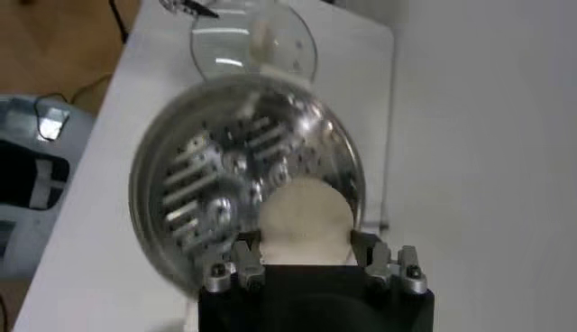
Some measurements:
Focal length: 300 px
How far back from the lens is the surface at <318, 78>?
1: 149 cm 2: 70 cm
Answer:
2: 70 cm
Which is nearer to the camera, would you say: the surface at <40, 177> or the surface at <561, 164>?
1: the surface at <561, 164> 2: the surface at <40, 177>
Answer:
1: the surface at <561, 164>
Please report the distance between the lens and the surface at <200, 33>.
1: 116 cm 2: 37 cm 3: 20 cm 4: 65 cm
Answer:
4: 65 cm
